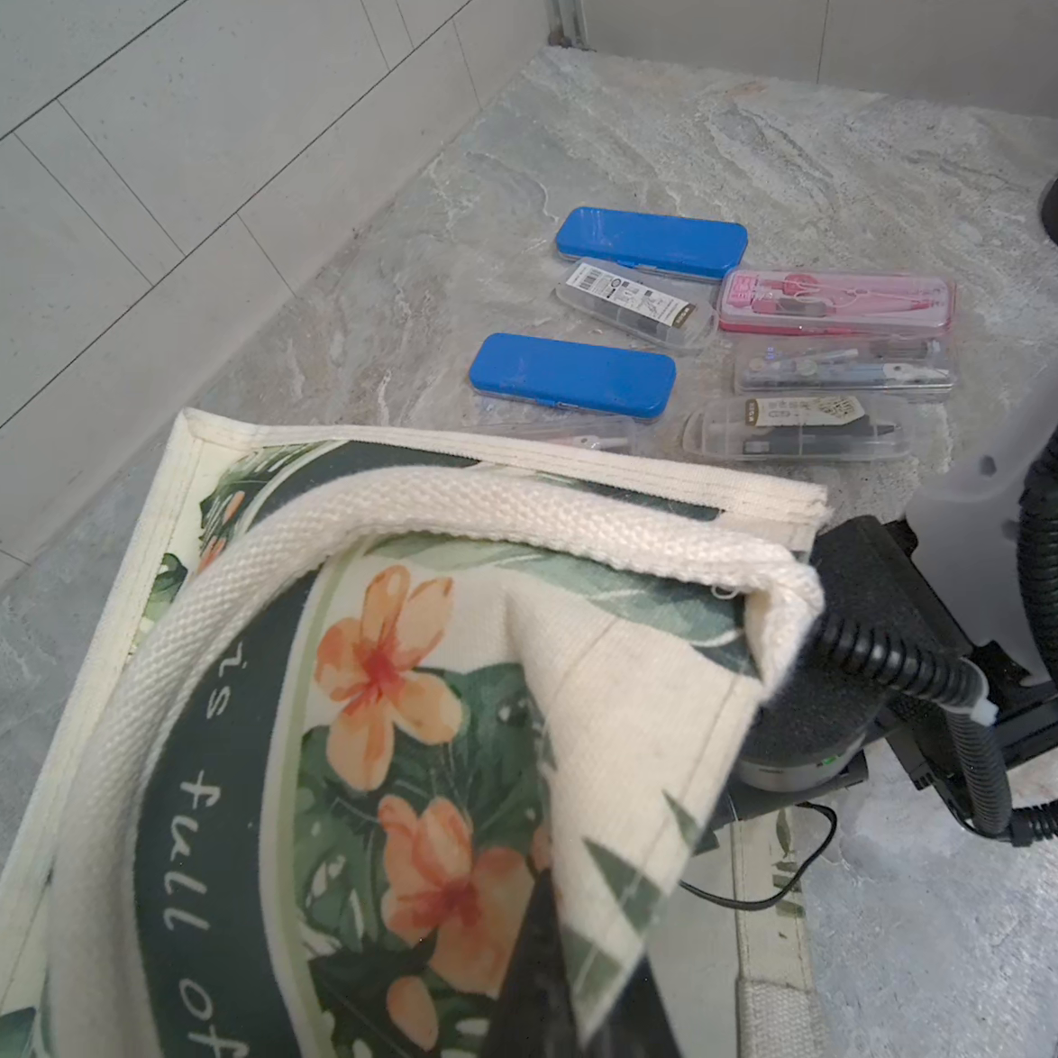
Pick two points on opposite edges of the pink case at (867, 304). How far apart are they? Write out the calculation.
Physical size ~ 15.8 cm
Edges: (720, 299), (953, 308)
Size in pixels = sqrt((953 - 720)**2 + (308 - 299)**2) = 233 px
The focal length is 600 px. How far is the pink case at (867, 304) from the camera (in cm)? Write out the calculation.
Depth = focal length * physical size / size in pixels = 600 * 15.8 / 233 = 40.7 cm
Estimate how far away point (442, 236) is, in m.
0.575
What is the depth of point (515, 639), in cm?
10.0
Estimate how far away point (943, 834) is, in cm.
29.0
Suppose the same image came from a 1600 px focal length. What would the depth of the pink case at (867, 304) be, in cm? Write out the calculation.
Depth = focal length * physical size / size in pixels = 1600 * 15.8 / 233 = 108.5 cm
